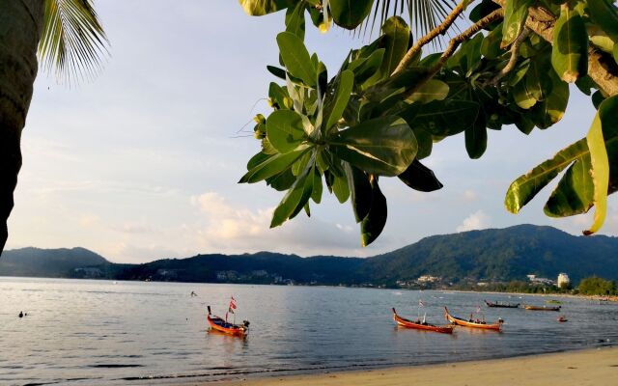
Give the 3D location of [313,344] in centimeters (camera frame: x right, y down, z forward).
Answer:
(33, 1136, 3550)

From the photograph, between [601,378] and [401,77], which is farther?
[601,378]

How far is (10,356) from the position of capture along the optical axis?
90.8ft

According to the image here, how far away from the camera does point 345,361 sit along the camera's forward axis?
27.3m

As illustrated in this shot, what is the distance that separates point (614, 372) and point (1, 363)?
96.7 feet

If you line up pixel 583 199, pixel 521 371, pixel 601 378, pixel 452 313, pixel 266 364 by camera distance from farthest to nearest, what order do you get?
pixel 452 313 > pixel 266 364 > pixel 521 371 > pixel 601 378 > pixel 583 199

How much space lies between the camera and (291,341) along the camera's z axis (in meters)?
37.2

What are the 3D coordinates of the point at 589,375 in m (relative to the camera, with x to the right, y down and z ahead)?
(10.50, 6.85, 17.67)

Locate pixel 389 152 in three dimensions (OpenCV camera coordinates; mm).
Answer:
(124, -61, 724)

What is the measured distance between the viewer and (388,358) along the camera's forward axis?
2789 centimetres

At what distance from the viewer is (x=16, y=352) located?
2914 centimetres

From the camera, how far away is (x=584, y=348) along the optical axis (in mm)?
30344

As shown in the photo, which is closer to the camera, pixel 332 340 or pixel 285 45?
pixel 285 45

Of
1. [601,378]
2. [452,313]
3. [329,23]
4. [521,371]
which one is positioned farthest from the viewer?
[452,313]

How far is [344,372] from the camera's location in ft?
74.3

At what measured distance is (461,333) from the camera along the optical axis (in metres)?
40.0

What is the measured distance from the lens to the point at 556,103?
121 centimetres

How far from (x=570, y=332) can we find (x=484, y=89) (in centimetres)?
5011

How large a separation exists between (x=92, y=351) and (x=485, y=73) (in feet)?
110

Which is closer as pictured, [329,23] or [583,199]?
[583,199]

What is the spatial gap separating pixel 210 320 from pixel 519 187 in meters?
40.4

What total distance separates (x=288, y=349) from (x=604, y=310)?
69.4 metres

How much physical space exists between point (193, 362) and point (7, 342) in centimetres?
1695
